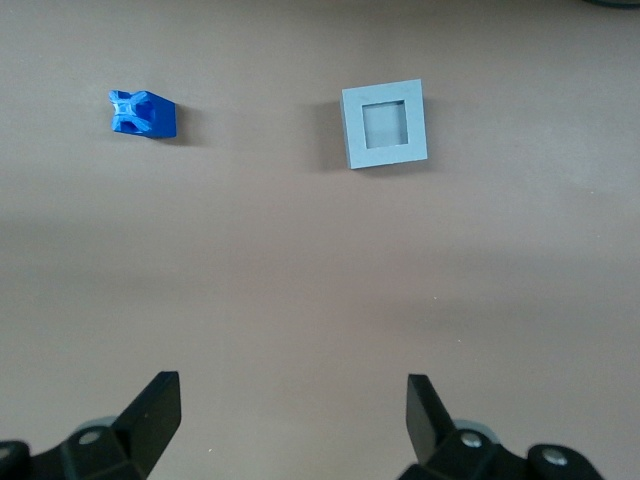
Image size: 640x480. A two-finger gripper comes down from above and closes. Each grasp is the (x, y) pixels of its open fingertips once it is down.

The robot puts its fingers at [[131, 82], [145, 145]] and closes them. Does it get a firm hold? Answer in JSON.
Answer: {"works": true}

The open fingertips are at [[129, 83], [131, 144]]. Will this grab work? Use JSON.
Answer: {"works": true}

